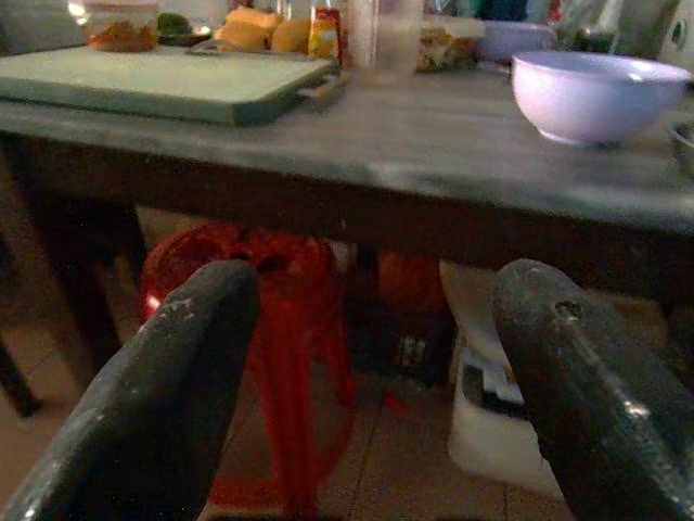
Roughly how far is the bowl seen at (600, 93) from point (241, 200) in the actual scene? Around 0.300m.
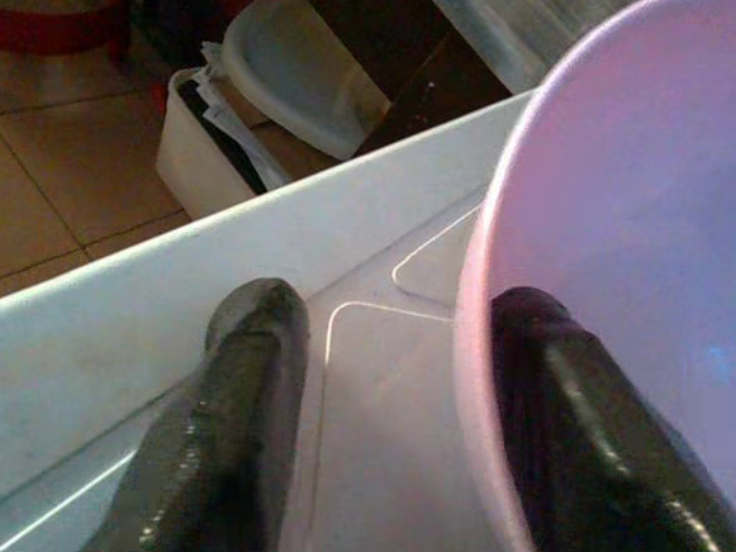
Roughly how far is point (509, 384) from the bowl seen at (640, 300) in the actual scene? Around 0.072m.
